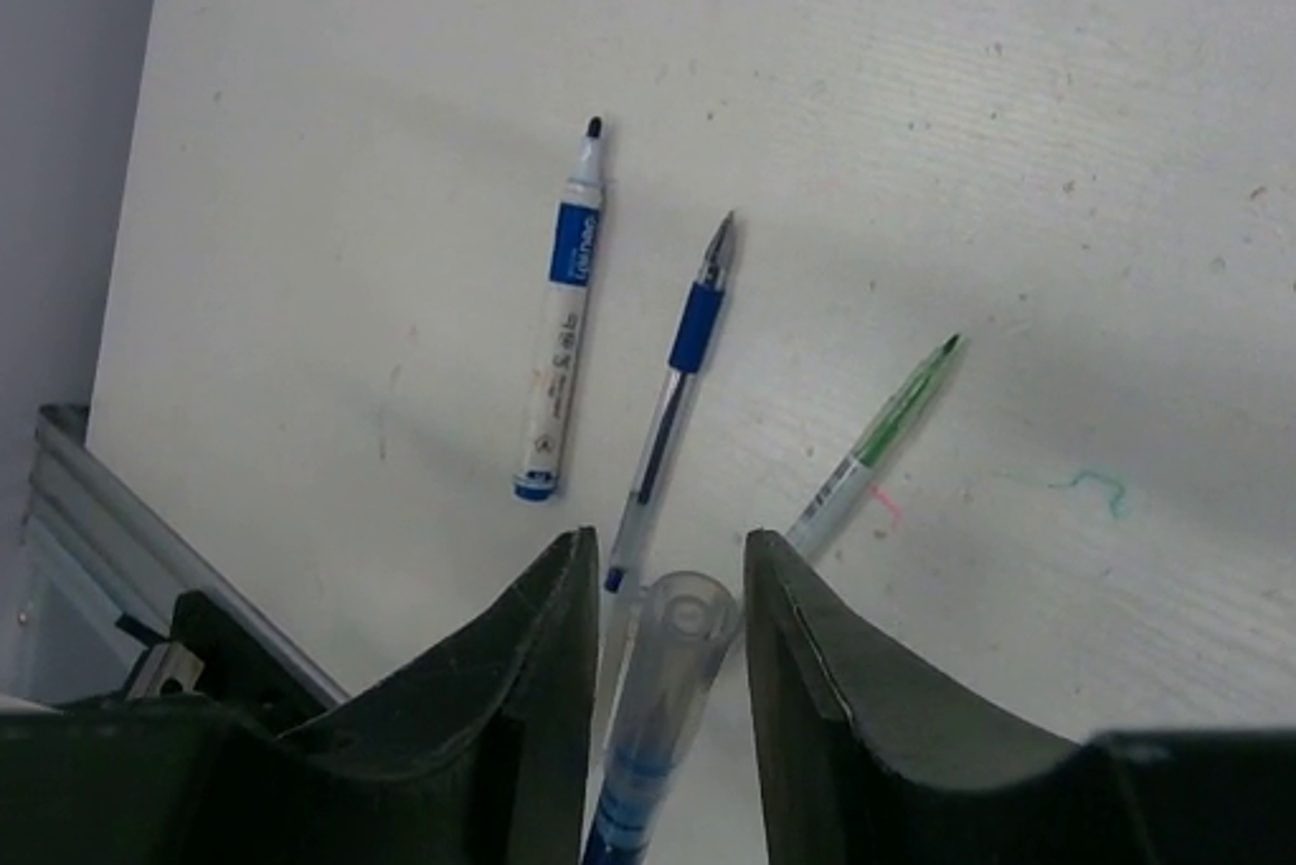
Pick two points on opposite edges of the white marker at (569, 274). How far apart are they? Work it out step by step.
Actual size ≈ 13.8 cm
Edges: (532, 500), (596, 117)
Apparent size = √((596 - 532)² + (500 - 117)²) = 388 px
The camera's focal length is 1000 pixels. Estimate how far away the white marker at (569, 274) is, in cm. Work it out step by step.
Distance from the camera = focal length × actual size / apparent size = 1000 × 13.8 / 388 = 35.6 cm
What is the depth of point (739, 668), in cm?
32.8
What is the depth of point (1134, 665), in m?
0.256
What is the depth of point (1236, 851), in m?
0.031
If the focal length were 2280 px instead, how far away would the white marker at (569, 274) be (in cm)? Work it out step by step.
Distance from the camera = focal length × actual size / apparent size = 2280 × 13.8 / 388 = 81.1 cm
